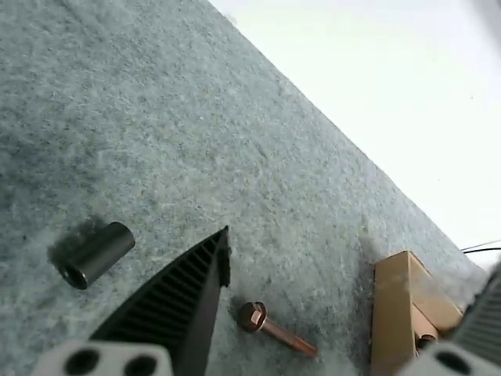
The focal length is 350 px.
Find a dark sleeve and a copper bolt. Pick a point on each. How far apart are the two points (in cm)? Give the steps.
Dark sleeve: pixel (96, 254), depth ≈ 16.6 cm
Copper bolt: pixel (275, 330), depth ≈ 23.0 cm
Offset across the image ≈ 10.8 cm
Depth offset = 23.0 − 16.6 = 6.4 cm
Distance = √(offset across the image² + depth offset²) = √(10.8² + 6.4²) = 12.6 cm
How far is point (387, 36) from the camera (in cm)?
39.9
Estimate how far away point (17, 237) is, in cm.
15.7
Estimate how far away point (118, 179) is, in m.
0.21
